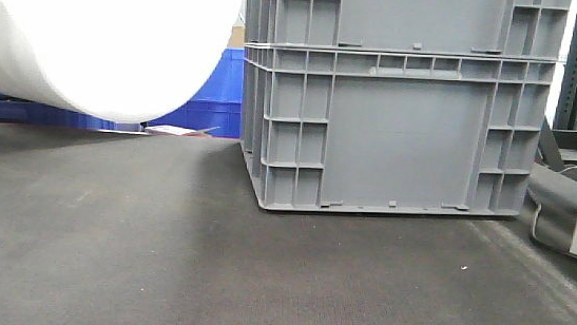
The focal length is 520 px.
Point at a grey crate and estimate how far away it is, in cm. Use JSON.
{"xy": [398, 100], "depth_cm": 72.4}
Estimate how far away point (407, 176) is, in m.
0.76
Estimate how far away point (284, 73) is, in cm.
70.8
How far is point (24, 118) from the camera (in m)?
1.40
